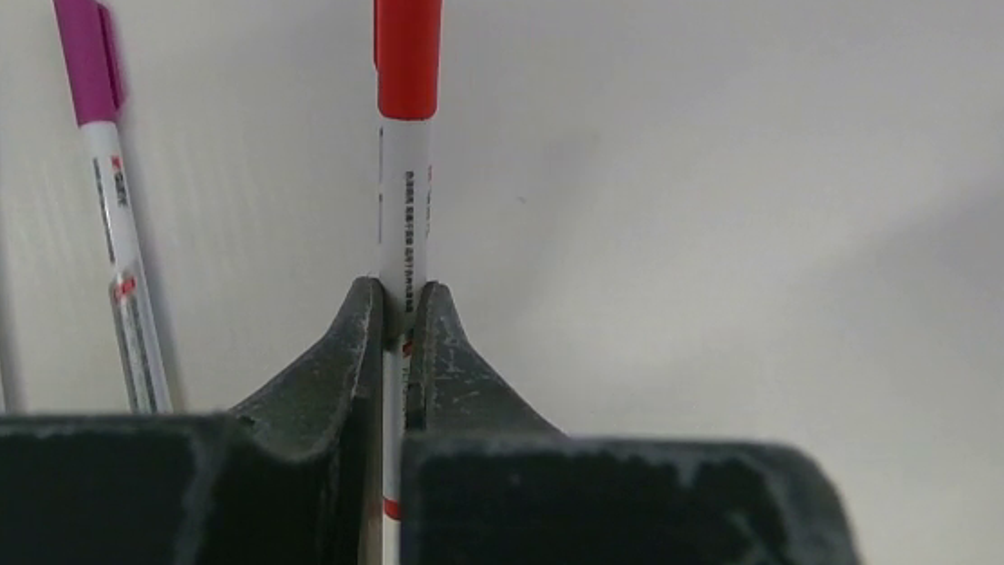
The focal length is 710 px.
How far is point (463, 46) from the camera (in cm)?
24.6
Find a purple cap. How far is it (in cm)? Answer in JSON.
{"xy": [82, 17], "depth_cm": 20.7}
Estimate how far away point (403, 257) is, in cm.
13.7
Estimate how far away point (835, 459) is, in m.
0.257
